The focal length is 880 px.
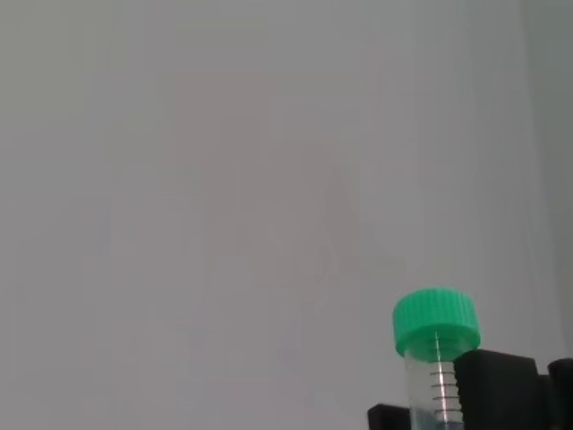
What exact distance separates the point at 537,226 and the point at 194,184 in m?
0.36

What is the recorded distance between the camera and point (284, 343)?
586mm

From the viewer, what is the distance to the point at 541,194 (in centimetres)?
79.6

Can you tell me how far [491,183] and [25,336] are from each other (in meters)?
0.45

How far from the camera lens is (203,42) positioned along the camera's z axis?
23.89 inches

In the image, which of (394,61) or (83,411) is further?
(394,61)

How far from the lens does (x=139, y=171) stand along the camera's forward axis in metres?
0.54

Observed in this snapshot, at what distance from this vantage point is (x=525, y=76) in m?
0.83

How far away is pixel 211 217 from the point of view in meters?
0.57

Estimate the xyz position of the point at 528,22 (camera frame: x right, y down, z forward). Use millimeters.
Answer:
(223, -178, 832)

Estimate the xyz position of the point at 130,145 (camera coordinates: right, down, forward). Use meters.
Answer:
(-0.096, -0.043, 0.545)

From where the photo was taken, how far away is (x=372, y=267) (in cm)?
65.7

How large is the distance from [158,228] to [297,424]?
160mm

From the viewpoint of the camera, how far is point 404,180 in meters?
0.70

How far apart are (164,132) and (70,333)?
148 mm

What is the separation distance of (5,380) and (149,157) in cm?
16.8

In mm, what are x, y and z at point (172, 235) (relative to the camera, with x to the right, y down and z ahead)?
(-71, 13, 548)

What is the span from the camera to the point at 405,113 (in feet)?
2.38

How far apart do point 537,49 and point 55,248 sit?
51.4 centimetres
